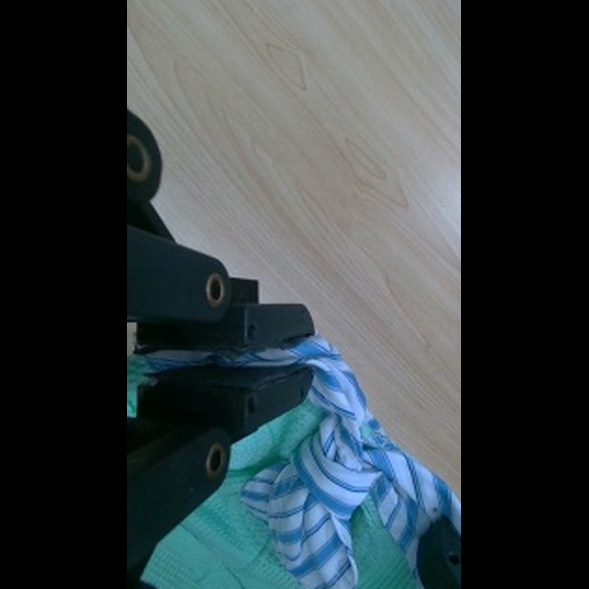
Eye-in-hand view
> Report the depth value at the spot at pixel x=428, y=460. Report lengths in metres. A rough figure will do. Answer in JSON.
{"answer_m": 0.27}
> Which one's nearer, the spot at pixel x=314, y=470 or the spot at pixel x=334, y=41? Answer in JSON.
{"answer": "spot at pixel x=314, y=470"}
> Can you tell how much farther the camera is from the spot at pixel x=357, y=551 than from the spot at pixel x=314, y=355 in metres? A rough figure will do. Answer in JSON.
{"answer_m": 0.02}
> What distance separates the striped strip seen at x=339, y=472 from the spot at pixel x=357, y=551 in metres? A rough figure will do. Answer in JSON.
{"answer_m": 0.04}
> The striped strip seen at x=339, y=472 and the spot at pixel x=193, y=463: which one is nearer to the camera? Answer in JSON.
{"answer": "spot at pixel x=193, y=463"}
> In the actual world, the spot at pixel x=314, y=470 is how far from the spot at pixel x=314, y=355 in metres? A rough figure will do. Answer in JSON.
{"answer_m": 0.03}
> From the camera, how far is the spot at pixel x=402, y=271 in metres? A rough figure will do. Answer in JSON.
{"answer_m": 0.27}
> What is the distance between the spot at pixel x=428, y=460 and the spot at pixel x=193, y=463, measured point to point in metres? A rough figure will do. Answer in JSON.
{"answer_m": 0.25}
